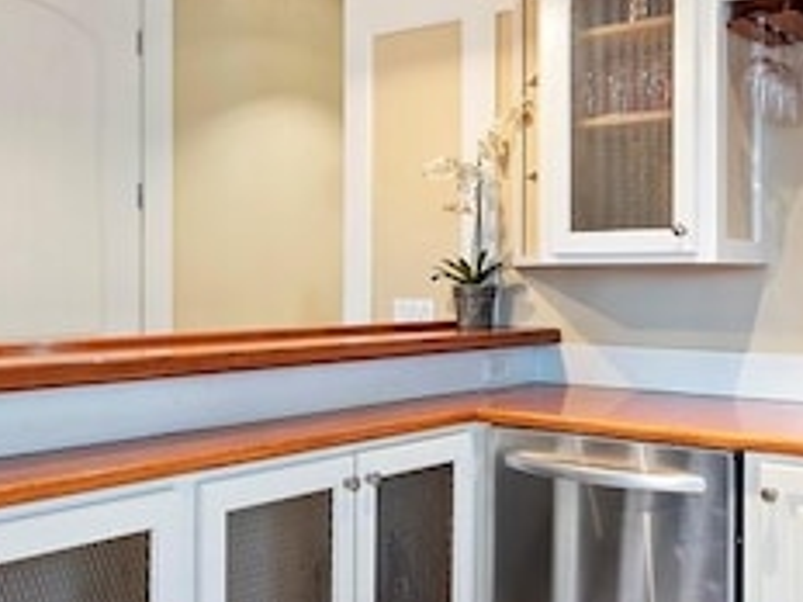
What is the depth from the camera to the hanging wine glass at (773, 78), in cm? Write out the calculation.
Edges: (760, 22), (788, 123)
Actual span across the line of sight ≈ 25.8 cm
Apparent span = √((788 - 760)² + (123 - 22)²) = 105 px
Focal length ≈ 1060 px
Depth = focal length × actual span / apparent span = 1060 × 25.8 / 105 = 260.5 cm
